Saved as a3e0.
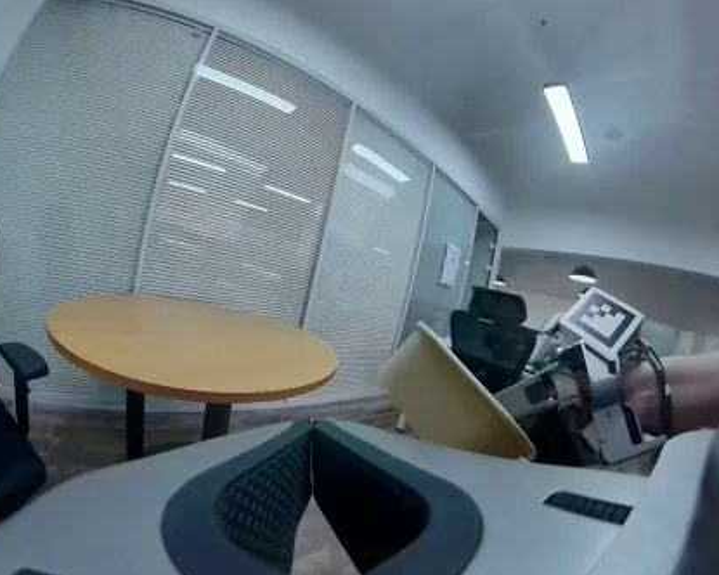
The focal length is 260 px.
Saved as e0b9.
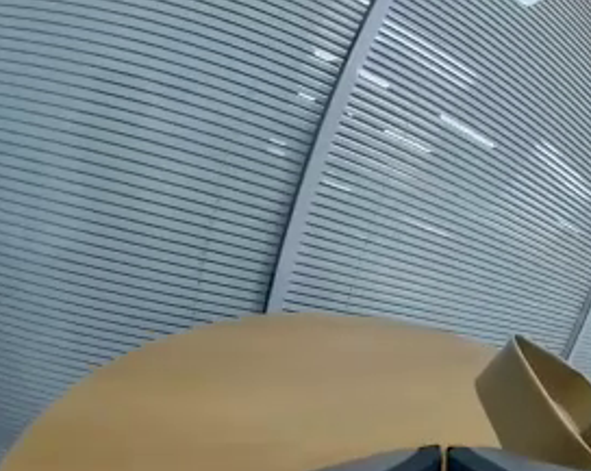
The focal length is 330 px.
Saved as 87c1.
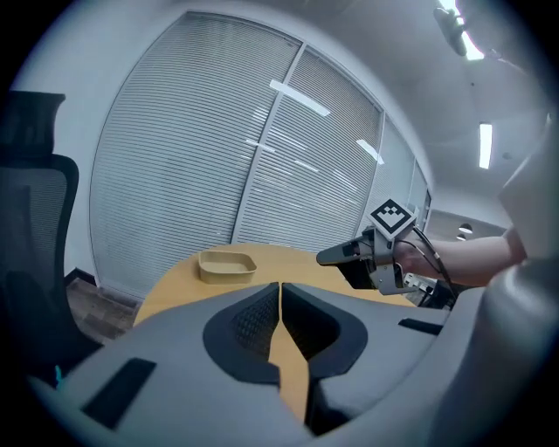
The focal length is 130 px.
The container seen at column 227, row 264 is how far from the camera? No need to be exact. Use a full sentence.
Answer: The container seen at column 227, row 264 sits 0.5 m from the camera.
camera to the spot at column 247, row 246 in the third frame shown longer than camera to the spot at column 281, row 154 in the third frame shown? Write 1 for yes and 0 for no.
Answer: 0
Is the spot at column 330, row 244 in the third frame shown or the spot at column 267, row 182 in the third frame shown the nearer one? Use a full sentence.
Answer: For the spot at column 330, row 244 in the third frame shown versus the spot at column 267, row 182 in the third frame shown, closer to the camera is the spot at column 267, row 182 in the third frame shown.
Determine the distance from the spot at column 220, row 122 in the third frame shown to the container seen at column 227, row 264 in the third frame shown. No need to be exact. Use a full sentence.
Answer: The actual distance between the spot at column 220, row 122 in the third frame shown and the container seen at column 227, row 264 in the third frame shown is close to 0.8 m.
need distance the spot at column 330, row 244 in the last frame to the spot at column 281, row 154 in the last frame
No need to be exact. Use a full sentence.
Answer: The real-world distance between the spot at column 330, row 244 in the last frame and the spot at column 281, row 154 in the last frame is approximately 0.9 m.
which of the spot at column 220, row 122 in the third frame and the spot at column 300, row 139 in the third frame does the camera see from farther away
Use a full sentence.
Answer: Comparing how far the spot at column 220, row 122 in the third frame and the spot at column 300, row 139 in the third frame are from the camera, the farther is the spot at column 300, row 139 in the third frame.
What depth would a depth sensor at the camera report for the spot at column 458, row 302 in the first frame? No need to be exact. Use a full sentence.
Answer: The spot at column 458, row 302 in the first frame appears at a camera distance of 3.6 m.
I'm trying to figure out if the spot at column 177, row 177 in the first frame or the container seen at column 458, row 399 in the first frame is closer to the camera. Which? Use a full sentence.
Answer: Checking the spot at column 177, row 177 in the first frame against the container seen at column 458, row 399 in the first frame, the one with less depth is the container seen at column 458, row 399 in the first frame.
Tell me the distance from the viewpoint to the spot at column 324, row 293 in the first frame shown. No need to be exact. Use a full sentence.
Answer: The distance between the lens and the spot at column 324, row 293 in the first frame shown is 2.1 m.
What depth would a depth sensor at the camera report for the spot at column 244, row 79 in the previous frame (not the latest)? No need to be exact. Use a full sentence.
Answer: The spot at column 244, row 79 in the previous frame (not the latest) has a depth from the camera of 0.8 m.
